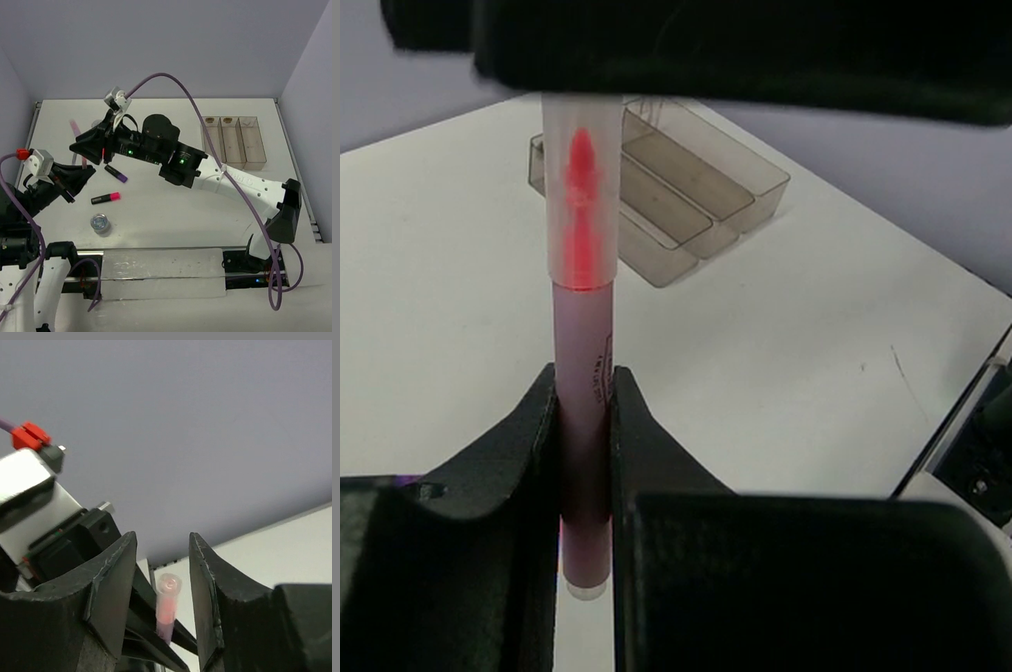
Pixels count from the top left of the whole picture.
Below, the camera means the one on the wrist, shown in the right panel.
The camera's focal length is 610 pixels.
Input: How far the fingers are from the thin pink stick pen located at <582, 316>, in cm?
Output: 4.8 cm
